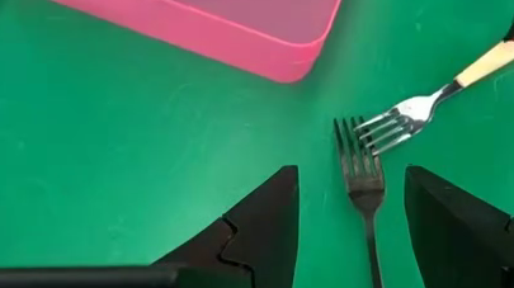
- sideways offset of the tan-handled fork @ x=400, y=123 from fingertips: 4.9 cm to the right
- camera-to-tan-handled fork @ x=400, y=123 distance: 28.7 cm
- the dark black metal fork @ x=363, y=171 forward separation from the jaw tips along the approach axis: 14.1 cm
- the dark black metal fork @ x=363, y=171 L-R distance from jaws: 2.1 cm to the right
